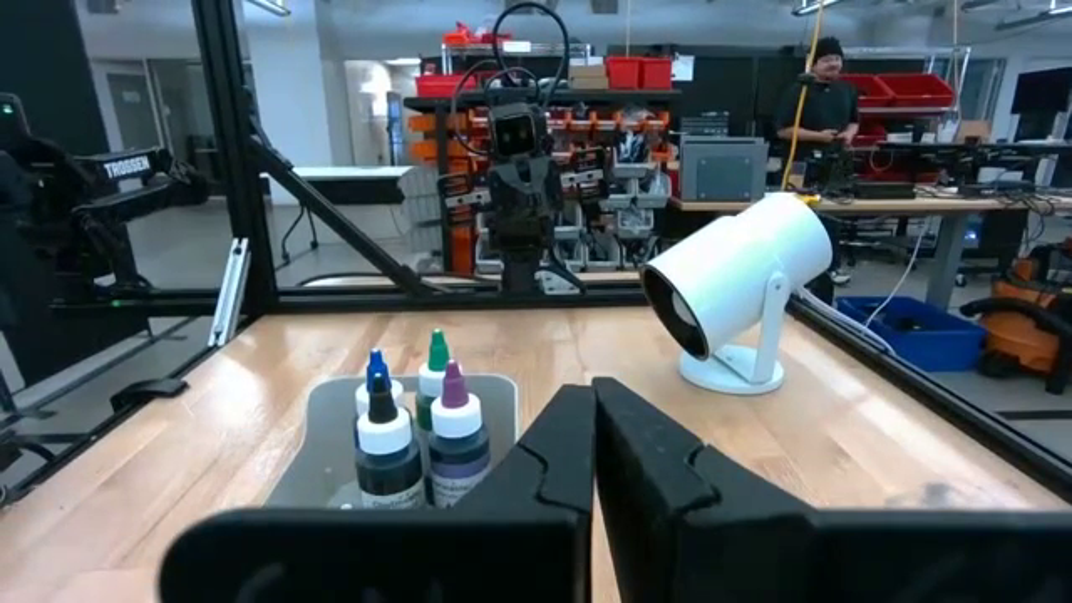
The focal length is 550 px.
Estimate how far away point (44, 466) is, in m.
0.406
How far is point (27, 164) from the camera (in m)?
0.660
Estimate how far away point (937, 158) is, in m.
2.609
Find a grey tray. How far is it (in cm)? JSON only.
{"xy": [319, 483], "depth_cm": 38.4}
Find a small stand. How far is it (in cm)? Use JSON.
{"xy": [742, 371], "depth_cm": 52.8}
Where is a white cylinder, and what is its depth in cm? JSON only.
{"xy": [706, 278], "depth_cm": 47.4}
